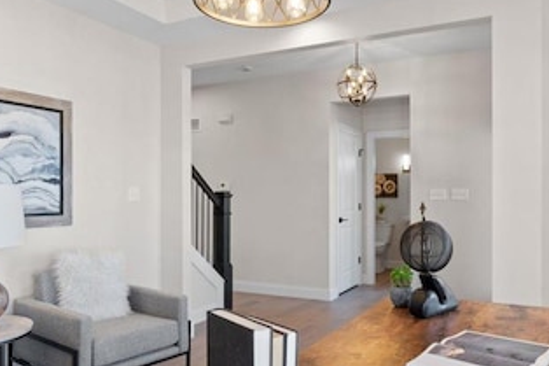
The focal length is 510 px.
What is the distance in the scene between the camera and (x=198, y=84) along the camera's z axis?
6.96 meters

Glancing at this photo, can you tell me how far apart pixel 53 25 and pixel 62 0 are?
0.59 ft

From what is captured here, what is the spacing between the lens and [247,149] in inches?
266

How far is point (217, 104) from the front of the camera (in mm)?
6989

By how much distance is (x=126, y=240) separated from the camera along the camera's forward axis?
426cm

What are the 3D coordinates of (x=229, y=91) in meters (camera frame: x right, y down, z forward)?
(-0.58, -1.19, 6.90)

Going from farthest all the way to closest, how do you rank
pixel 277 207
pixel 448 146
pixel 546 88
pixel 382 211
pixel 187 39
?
1. pixel 382 211
2. pixel 277 207
3. pixel 448 146
4. pixel 187 39
5. pixel 546 88

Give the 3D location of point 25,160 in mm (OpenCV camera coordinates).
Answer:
(-1654, -143, 3462)

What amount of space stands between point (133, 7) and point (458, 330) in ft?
10.5

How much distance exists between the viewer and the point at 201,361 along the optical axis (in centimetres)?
394

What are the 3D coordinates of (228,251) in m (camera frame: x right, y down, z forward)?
(-0.47, 0.70, 5.20)

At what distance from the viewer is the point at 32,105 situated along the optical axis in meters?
3.52

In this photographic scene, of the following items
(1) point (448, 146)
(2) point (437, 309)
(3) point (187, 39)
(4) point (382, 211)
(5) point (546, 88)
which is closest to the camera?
(2) point (437, 309)

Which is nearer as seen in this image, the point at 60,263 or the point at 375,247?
the point at 60,263

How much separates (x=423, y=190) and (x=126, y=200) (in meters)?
3.17

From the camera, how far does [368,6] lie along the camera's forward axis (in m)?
3.76

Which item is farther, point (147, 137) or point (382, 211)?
point (382, 211)

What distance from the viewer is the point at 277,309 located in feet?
18.6

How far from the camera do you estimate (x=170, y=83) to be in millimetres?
4638

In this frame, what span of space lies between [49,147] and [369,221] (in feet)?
15.6

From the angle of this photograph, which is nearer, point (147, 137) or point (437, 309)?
point (437, 309)

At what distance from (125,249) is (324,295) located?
2.75 m

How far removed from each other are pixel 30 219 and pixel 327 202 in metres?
3.51
